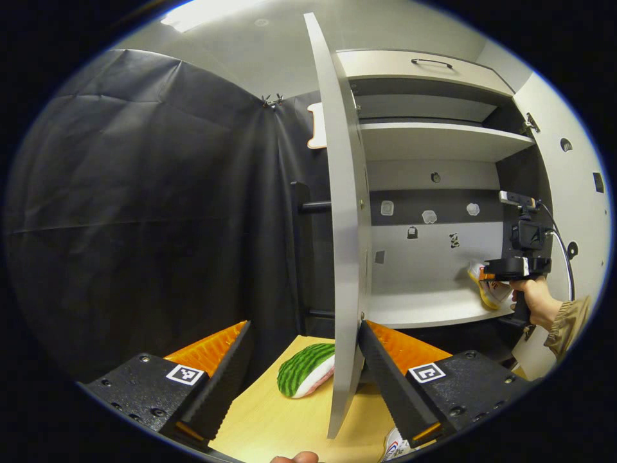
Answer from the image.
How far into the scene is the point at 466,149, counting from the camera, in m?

Around 0.402 m

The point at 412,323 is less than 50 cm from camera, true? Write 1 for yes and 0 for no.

1

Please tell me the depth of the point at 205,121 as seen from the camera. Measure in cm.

Around 60.5 cm

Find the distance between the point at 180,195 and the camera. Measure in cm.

Around 53.2 cm

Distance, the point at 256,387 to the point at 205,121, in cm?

Around 111.7 cm

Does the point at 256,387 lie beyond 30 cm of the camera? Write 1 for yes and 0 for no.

1

